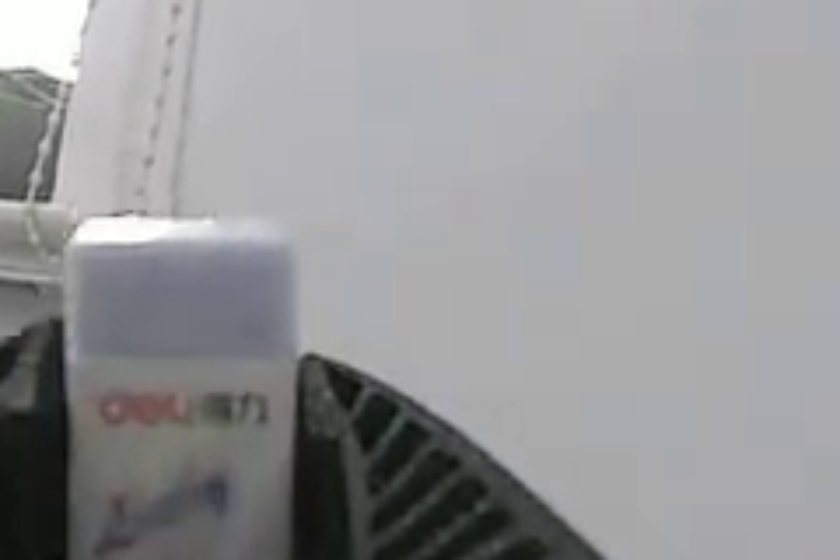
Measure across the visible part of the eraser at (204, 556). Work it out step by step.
Physical size ≈ 1.8 cm
Opposite edges: (68, 556), (292, 556)
Size in the image = 292 − 68 = 224 px
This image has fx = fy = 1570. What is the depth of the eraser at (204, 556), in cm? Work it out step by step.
Distance = focal length × physical size ÷ size in the image = 1570 × 1.8 ÷ 224 = 12.6 cm
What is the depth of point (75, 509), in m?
0.124
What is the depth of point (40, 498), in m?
0.121
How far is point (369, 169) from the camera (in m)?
0.591
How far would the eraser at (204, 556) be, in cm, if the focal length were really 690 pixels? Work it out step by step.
Distance = focal length × physical size ÷ size in the image = 690 × 1.8 ÷ 224 = 5.5 cm
